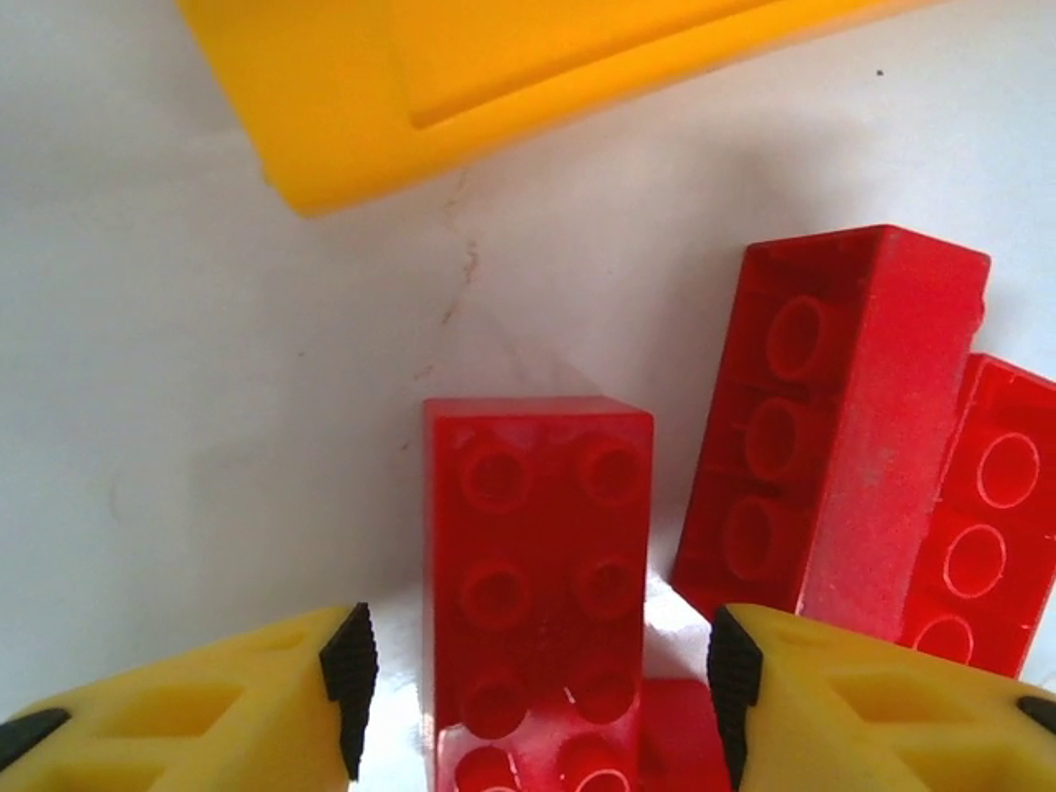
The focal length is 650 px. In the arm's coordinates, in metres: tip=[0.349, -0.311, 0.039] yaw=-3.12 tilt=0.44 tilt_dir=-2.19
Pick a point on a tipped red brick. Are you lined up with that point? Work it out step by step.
Tipped red brick: at (832, 429)
Spot straight below the gripper: (539, 636)
Gap right in the image ≈ 0.039 m
Gap up in the image ≈ 0.029 m
Image right, in the arm's axes = (cos(yaw), sin(yaw)) = (cos(-3.12), sin(-3.12)) = (-1.000, -0.022)
Image up, in the arm's axes = (-sin(yaw), cos(yaw)) = (0.022, -1.000)
Move = gap right * image right + gap up * image up = 0.039 * (-1.000, -0.022) + 0.029 * (0.022, -1.000) = (-0.038, -0.030) m
New position = tip + move = (0.349, -0.311) + (-0.038, -0.030) = (0.311, -0.341) m
Length of the move = sqrt((-0.038)^2 + (-0.030)^2) = 0.048 m
Lined up (within 0.02 m)? 0.048 >= 0.02, so no
